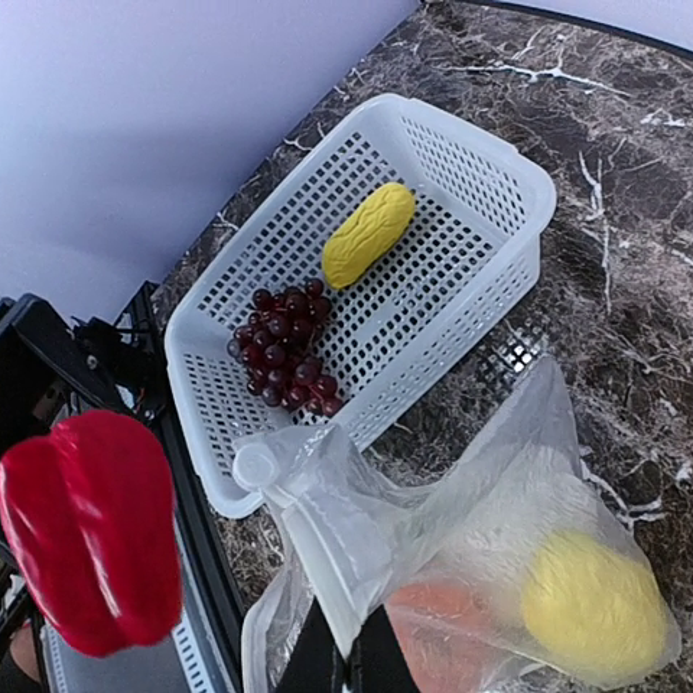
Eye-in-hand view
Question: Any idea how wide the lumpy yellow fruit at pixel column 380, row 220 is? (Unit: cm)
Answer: approximately 4.9cm

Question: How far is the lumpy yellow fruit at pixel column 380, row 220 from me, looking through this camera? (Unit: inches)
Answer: approximately 18.0in

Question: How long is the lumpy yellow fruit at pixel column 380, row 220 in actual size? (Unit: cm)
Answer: approximately 11.9cm

